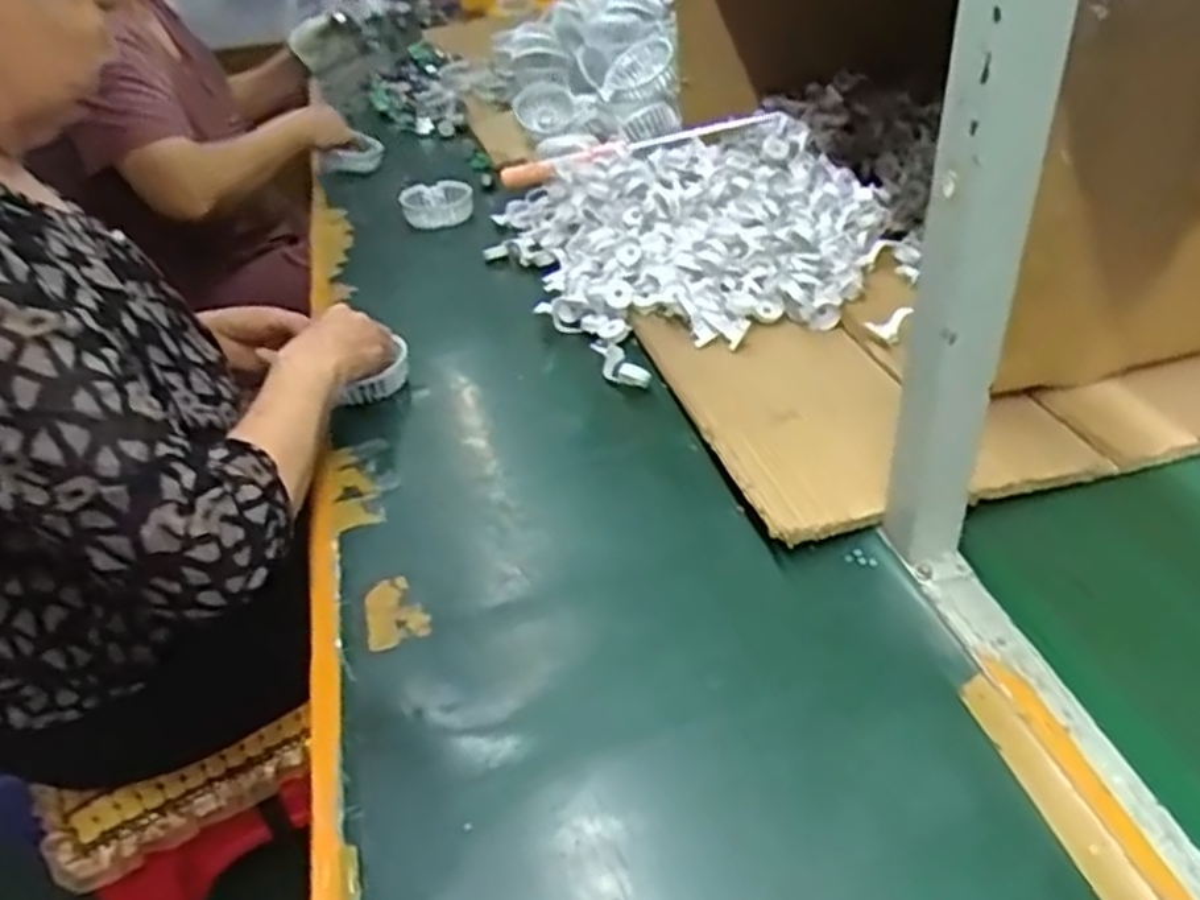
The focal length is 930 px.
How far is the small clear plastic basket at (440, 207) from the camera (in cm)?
122.2
